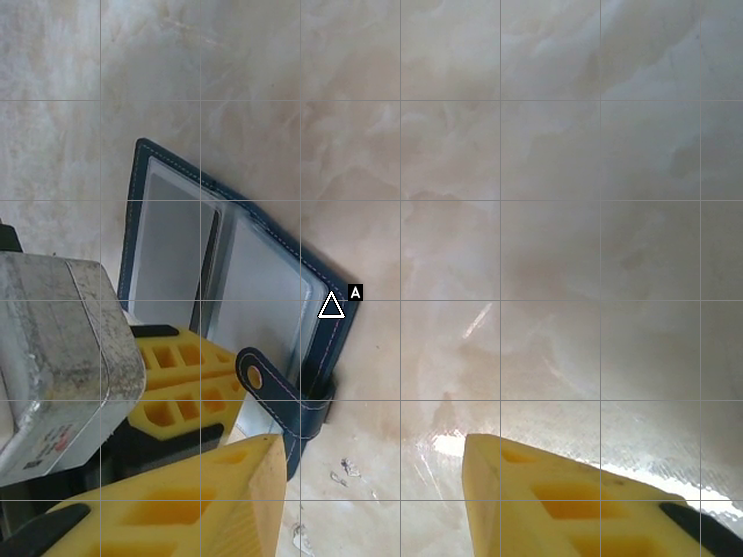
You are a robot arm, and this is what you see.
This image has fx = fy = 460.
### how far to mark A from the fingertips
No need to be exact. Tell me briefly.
Roughly 8cm.

